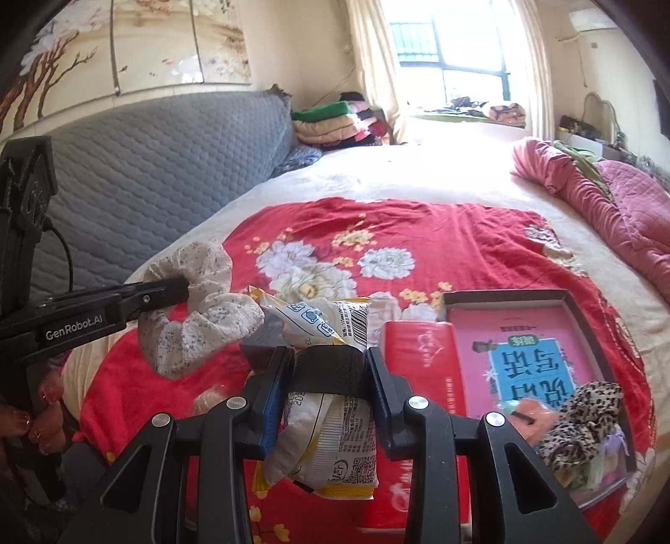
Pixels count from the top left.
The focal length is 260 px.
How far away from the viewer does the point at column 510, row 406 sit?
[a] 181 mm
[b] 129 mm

a

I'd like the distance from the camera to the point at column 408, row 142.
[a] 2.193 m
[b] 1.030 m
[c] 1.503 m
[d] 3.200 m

a

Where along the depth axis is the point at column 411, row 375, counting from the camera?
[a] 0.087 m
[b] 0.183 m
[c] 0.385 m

b

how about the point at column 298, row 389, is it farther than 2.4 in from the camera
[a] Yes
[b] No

a

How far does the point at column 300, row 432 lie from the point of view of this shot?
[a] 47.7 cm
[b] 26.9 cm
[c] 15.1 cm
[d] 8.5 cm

d

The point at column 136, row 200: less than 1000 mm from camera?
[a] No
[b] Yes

b

